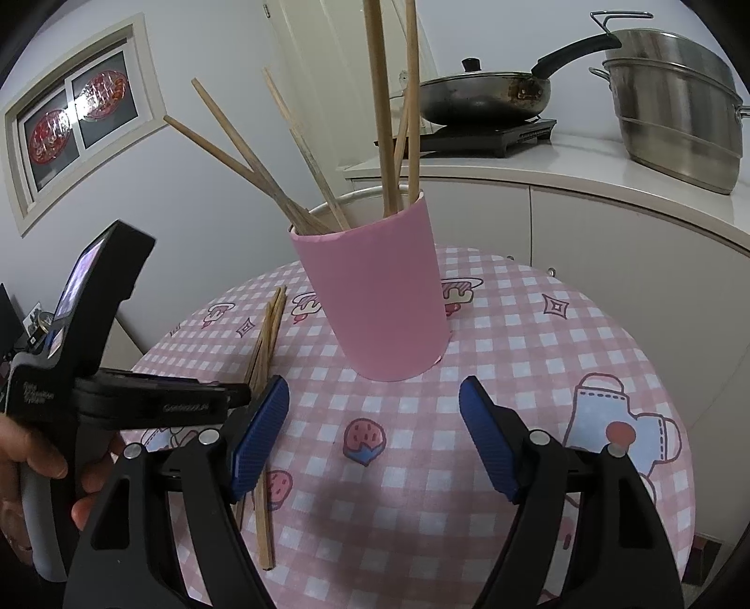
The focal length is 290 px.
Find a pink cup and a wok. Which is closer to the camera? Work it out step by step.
Pink cup: at (373, 276), depth ≈ 14.1 cm
Wok: at (475, 96), depth ≈ 37.5 cm
Depths: 14.1 < 37.5
Closer: pink cup
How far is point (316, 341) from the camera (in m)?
0.244
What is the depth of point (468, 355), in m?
0.188
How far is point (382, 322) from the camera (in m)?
0.159
